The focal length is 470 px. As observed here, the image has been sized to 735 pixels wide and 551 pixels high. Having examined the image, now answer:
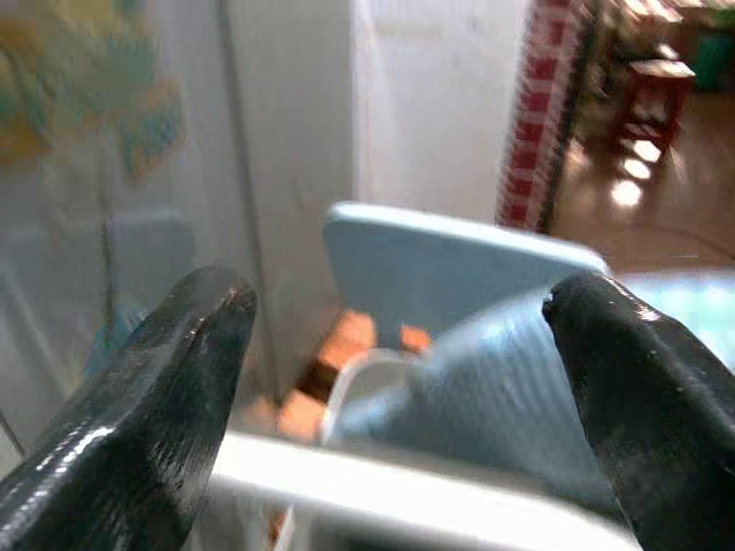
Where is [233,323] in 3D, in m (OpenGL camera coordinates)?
(-0.025, -0.010, -0.086)

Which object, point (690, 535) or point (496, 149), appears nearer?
point (690, 535)

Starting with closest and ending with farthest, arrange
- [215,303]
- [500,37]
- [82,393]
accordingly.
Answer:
1. [82,393]
2. [215,303]
3. [500,37]

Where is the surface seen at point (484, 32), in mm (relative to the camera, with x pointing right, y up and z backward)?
(198, 399, -776)

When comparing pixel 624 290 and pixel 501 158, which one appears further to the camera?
pixel 501 158

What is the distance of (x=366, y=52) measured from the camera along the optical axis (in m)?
0.866

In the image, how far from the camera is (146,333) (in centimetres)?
7.0

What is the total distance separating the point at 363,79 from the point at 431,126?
0.160 m

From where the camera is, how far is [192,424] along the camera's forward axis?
0.069 meters

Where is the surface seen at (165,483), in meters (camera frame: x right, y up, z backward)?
(-0.028, -0.030, -0.064)

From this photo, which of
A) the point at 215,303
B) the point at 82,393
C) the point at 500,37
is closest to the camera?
the point at 82,393

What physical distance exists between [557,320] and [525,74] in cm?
78.7

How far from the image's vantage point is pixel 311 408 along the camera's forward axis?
904mm

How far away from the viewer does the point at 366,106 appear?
0.911 m

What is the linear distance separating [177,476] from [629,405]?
7.0 cm

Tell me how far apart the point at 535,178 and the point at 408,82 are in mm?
295

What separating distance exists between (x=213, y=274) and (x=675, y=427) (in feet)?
0.266

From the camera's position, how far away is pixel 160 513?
0.064 meters

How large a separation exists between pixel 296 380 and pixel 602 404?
87.0 centimetres

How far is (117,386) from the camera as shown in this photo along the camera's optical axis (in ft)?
0.197

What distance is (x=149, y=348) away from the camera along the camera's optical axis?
6.6 centimetres

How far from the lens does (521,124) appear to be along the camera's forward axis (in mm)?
805

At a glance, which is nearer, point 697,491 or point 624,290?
point 697,491
